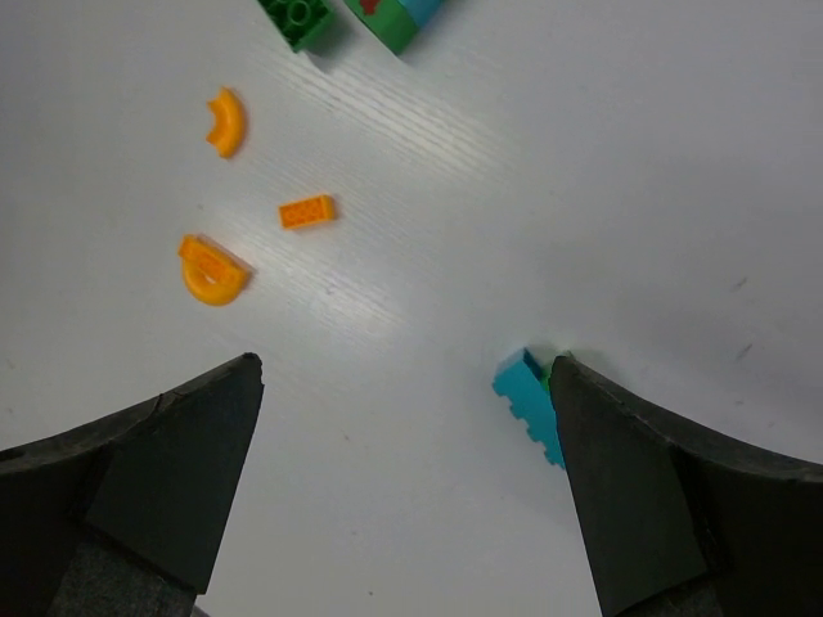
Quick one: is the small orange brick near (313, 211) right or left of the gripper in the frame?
Left.
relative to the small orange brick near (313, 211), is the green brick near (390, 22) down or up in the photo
Up.
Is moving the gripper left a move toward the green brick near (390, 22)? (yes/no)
Yes.
